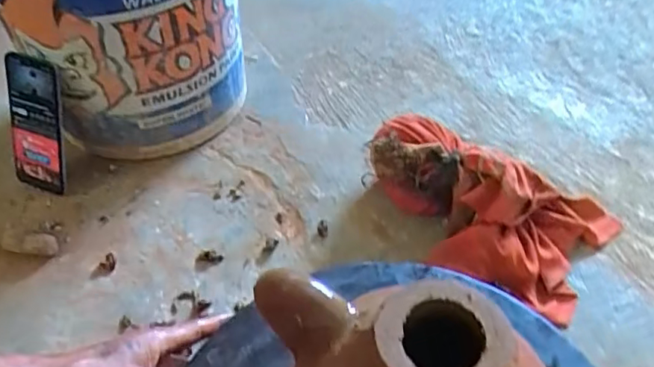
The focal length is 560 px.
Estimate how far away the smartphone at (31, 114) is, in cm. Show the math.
Edges: (31, 56), (43, 190)
True size parallel to the image plane ~ 15.9 cm
Apparent size = sqrt((43 - 31)**2 + (190 - 56)**2) = 135 px
Distance = focal length * true size / apparent size = 560 * 15.9 / 135 = 66.0 cm
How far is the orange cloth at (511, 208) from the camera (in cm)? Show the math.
Edges: (372, 138), (601, 249)
True size parallel to the image plane ~ 27.8 cm
Apparent size = sqrt((601 - 372)**2 + (249 - 138)**2) = 254 px
Distance = focal length * true size / apparent size = 560 * 27.8 / 254 = 61.3 cm
